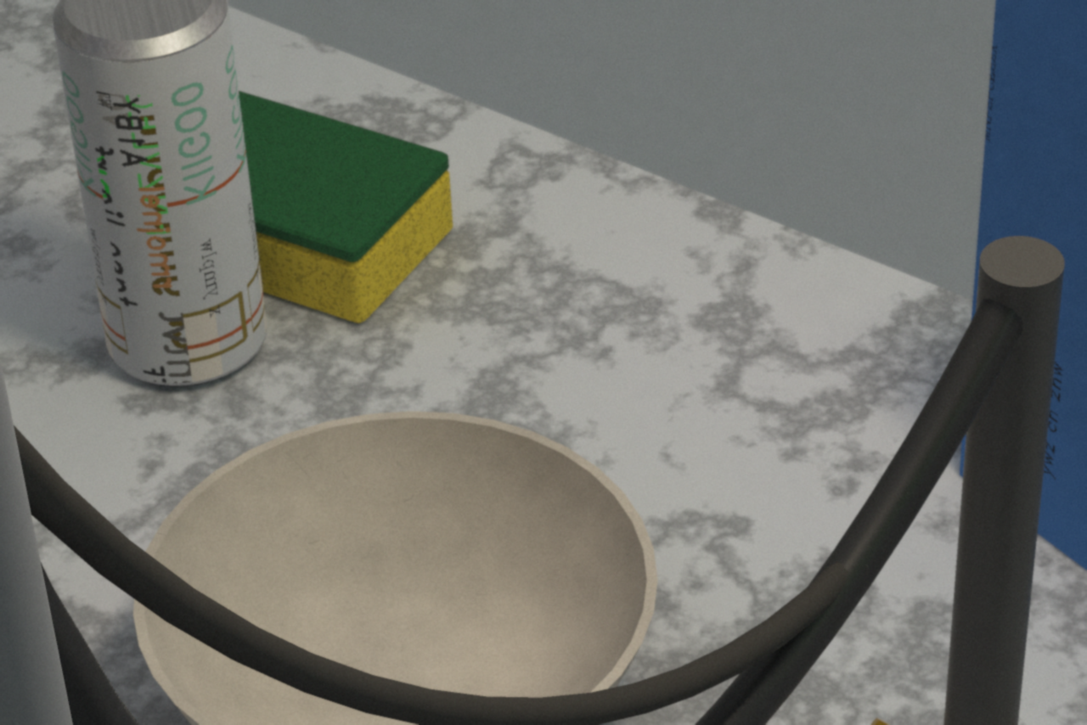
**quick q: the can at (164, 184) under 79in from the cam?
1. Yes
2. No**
1

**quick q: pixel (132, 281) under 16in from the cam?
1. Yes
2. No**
2

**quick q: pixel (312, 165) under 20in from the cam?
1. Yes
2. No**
2

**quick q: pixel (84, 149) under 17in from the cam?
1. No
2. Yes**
1

